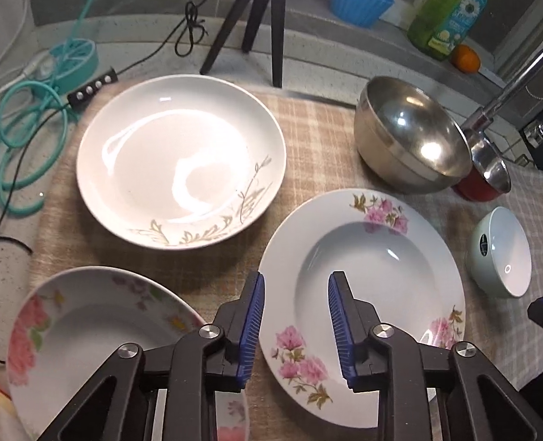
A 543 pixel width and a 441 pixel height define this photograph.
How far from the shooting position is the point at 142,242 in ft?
0.562

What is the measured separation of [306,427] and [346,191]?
0.660 feet

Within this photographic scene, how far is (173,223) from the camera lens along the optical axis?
0.207 metres

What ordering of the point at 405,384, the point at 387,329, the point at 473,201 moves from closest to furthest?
the point at 405,384
the point at 387,329
the point at 473,201

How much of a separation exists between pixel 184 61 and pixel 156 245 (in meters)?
0.308

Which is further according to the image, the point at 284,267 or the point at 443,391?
the point at 284,267

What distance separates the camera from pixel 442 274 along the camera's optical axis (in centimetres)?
22.6

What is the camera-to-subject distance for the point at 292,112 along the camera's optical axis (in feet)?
0.981

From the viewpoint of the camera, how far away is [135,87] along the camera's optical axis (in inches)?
8.71

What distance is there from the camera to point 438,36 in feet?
1.147

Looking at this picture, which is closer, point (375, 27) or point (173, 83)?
point (173, 83)

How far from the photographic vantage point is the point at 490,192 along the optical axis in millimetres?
269

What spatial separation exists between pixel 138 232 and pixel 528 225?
0.606 m

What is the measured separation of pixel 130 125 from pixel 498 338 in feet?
1.583

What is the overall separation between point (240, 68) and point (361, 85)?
212 millimetres

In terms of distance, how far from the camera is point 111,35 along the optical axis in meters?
0.319

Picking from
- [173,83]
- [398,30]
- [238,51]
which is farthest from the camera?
[398,30]

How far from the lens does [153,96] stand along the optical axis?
23.2 centimetres

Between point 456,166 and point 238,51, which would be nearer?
point 456,166

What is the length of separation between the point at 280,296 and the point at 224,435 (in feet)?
0.352

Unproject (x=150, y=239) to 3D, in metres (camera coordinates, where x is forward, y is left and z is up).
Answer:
(0.182, 0.086, -0.014)

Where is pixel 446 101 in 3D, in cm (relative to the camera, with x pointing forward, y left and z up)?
(46.5, -37.3, 25.7)

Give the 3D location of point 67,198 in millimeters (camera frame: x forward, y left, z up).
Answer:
(190, 179, 17)
